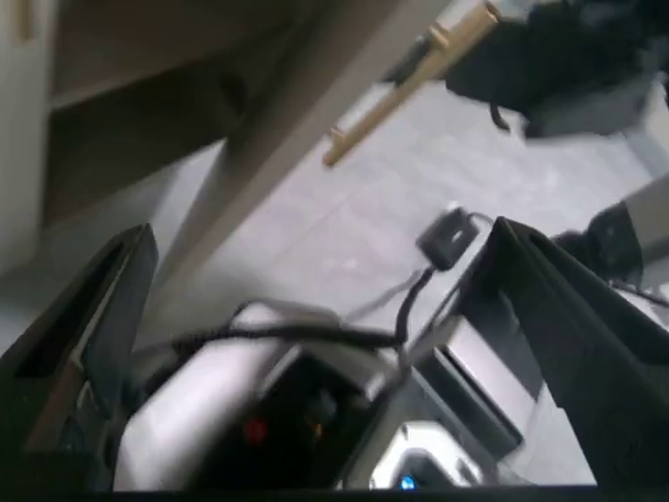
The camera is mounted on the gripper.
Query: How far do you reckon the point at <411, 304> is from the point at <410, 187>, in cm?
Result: 33.3
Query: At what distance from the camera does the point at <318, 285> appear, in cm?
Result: 97.4
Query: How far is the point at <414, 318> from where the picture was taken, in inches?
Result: 43.7
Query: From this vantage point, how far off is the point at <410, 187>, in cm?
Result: 125.1
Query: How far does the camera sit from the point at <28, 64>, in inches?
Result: 11.5
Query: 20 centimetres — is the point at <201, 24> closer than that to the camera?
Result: No
